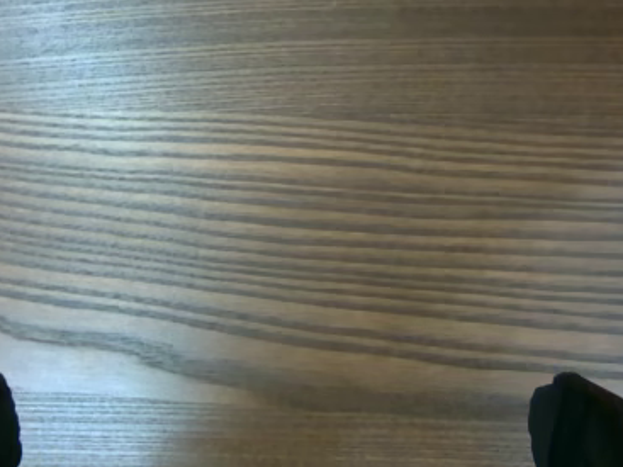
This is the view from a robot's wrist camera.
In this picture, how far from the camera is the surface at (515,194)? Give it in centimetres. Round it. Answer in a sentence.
The surface at (515,194) lies at roughly 27 centimetres from the camera.
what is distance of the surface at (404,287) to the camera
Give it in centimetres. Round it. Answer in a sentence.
The camera is separated from the surface at (404,287) by 28 centimetres.
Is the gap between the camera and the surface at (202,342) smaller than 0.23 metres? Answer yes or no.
No
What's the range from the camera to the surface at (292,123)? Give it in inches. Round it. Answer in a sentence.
The range from the camera to the surface at (292,123) is 11 inches.
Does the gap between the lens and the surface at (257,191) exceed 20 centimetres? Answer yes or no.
Yes
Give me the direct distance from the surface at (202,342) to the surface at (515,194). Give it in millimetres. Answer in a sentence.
As the crow flies, the surface at (202,342) to the surface at (515,194) is 174 millimetres.
